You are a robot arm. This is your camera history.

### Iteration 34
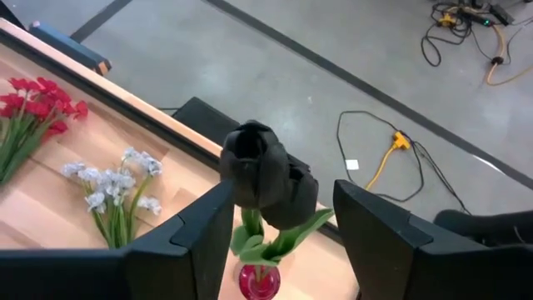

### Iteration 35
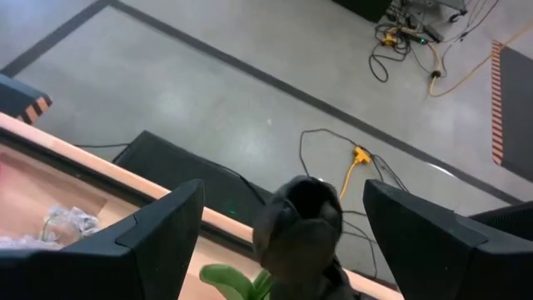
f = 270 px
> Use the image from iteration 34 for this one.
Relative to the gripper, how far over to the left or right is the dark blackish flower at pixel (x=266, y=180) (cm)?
Left by 1.0 centimetres
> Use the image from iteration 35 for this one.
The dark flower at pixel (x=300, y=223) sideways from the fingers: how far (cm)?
Right by 0.1 centimetres
